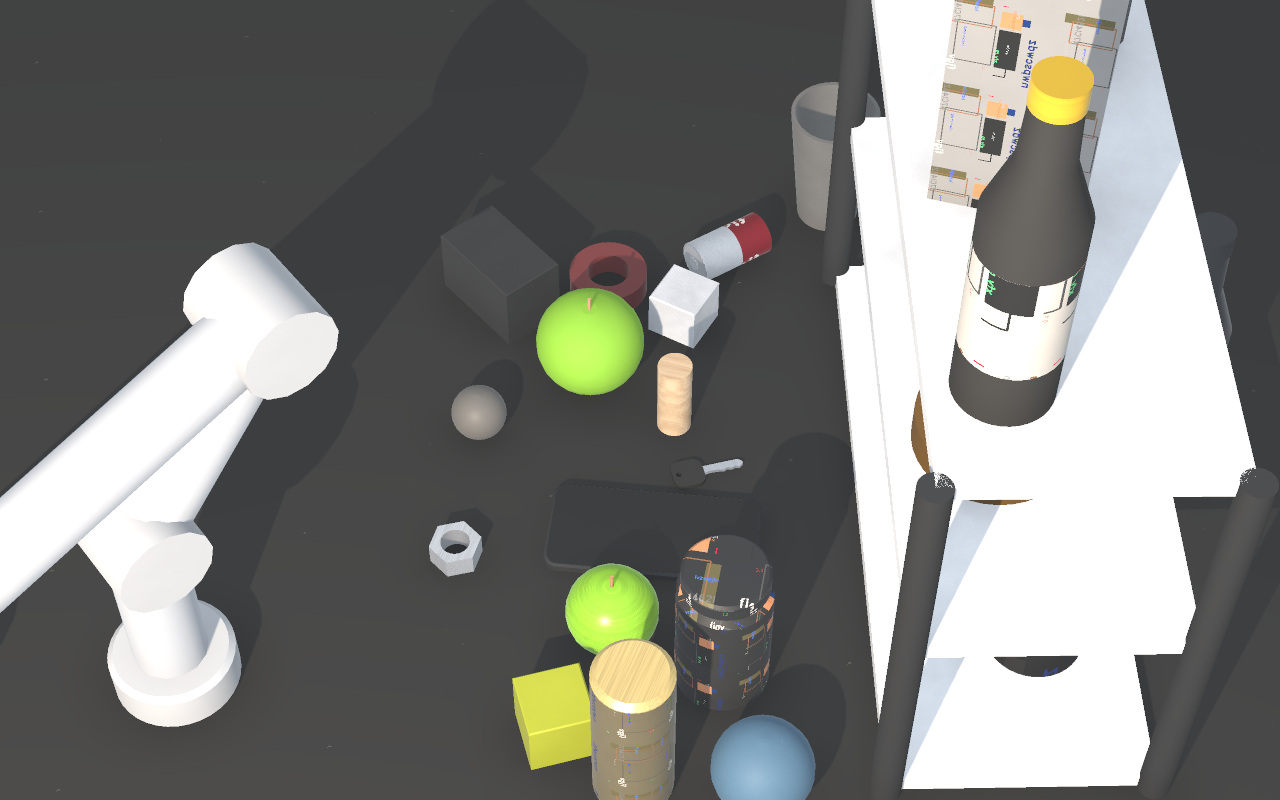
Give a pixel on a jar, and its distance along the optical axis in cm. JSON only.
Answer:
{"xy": [724, 622], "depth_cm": 142.9}

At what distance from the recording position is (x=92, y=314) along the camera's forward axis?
173.2cm

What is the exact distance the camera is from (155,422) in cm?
130.8

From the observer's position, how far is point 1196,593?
61.84 inches

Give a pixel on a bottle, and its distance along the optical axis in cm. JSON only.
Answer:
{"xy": [1027, 258], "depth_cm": 114.4}

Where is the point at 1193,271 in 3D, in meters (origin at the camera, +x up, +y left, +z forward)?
(0.075, -0.321, 1.321)

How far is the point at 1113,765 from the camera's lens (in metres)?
1.47

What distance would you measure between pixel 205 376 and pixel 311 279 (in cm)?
44.6

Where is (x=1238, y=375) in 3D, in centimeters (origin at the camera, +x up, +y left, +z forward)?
(1.8, -44.6, 169.4)

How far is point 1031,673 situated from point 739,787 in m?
0.23

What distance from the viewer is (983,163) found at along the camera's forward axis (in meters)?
1.32

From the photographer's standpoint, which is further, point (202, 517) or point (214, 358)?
point (202, 517)

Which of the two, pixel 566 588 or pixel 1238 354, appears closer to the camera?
pixel 566 588

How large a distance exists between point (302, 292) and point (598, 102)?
598 millimetres

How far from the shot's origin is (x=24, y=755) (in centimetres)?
149.0

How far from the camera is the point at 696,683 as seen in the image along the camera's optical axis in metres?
1.49

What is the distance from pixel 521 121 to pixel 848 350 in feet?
1.18

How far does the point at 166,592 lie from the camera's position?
1.40 m
